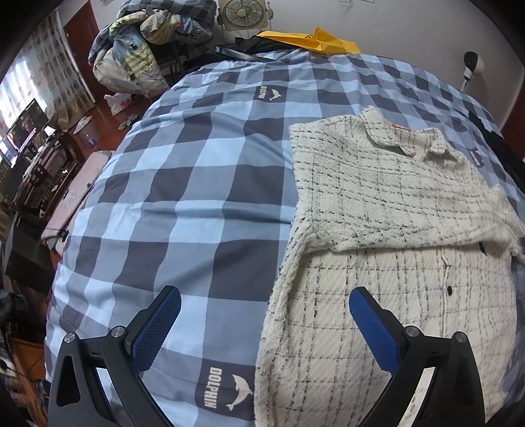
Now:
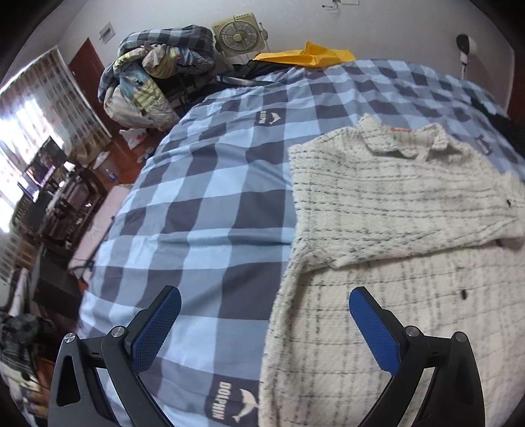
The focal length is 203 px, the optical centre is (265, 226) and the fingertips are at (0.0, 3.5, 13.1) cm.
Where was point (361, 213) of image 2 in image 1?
[361, 200]
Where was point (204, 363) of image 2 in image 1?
[192, 346]
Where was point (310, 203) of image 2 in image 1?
[313, 183]
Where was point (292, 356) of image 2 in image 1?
[290, 340]
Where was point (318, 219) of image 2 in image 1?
[321, 200]
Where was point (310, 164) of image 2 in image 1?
[314, 145]
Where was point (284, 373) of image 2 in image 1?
[283, 358]
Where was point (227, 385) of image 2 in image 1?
[218, 370]
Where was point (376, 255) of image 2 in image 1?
[375, 243]
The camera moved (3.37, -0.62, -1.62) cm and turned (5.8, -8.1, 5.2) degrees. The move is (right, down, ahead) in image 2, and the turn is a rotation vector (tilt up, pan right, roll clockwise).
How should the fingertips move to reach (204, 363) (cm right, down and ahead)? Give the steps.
In image 1: (192, 346)
Lens distortion: too large to triangulate
Depth ≈ 20.6 cm
Right of the camera ≈ -7.7 cm
Down from the camera ≈ 17.2 cm
Offset = (right, down, depth) - fingertips = (-7.7, 17.2, 20.6) - (0.0, 3.5, 13.1) = (-7.7, 13.7, 7.5) cm
Between the fingers? no
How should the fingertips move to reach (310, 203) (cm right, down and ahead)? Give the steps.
In image 1: (313, 183)
Lens distortion: small
Corrected for the turn = (313, 183) rotated by (-5.8, 8.1, -5.2) degrees = (340, 197)
Shift in x = 340 - 310 = 30 px
Pixels from centre = 340 - 265 = 75 px
Depth = (focal length * move right - pixels from centre * move ahead) / shift = (203 * 3.37 - 75 * (-1.62)) / 30 = (684.11 - (-121.5)) / 30 = 805.61 / 30 = 26.9 cm
Right of the camera ≈ 6.1 cm
Down from the camera ≈ -3.2 cm
Offset = (right, down, depth) - fingertips = (6.1, -3.2, 26.9) - (0.0, 3.5, 13.1) = (6.1, -6.7, 13.8) cm
Between the fingers? no
